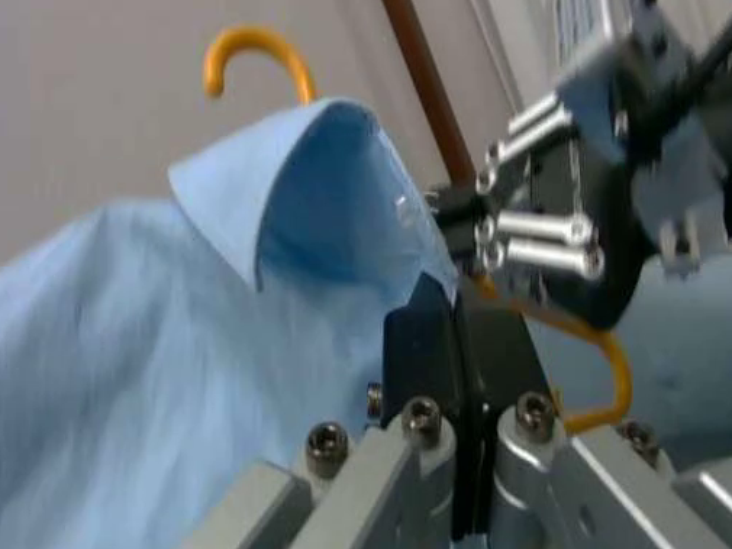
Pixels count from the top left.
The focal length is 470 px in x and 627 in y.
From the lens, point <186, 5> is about 73.3 centimetres away.
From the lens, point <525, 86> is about 108.4 centimetres away.
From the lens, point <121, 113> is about 65.9 centimetres away.
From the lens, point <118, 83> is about 66.2 centimetres away.
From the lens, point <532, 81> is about 106.9 centimetres away.
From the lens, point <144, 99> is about 67.9 centimetres away.
